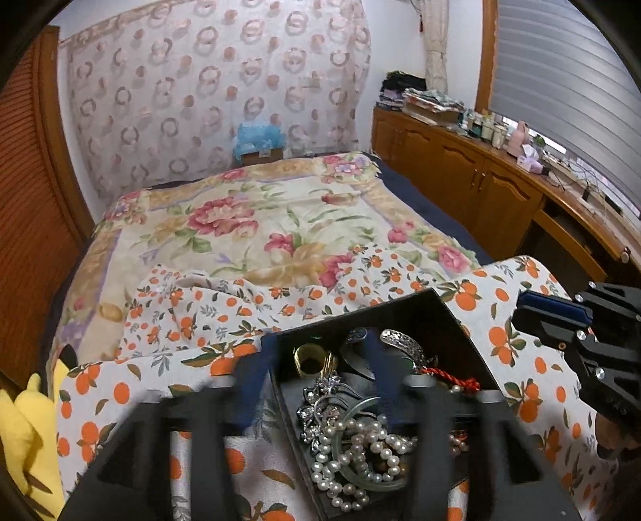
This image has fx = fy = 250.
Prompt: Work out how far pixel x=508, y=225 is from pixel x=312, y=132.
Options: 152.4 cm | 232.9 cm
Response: 152.4 cm

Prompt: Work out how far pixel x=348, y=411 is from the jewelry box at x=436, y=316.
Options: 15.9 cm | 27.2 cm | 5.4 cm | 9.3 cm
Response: 9.3 cm

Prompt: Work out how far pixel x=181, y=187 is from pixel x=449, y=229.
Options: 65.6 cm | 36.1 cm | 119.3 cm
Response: 119.3 cm

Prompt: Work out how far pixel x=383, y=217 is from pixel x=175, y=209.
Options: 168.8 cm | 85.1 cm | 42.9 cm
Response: 85.1 cm

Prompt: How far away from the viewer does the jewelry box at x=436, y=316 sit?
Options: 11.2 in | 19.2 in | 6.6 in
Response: 6.6 in

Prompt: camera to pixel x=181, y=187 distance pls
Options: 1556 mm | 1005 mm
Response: 1005 mm

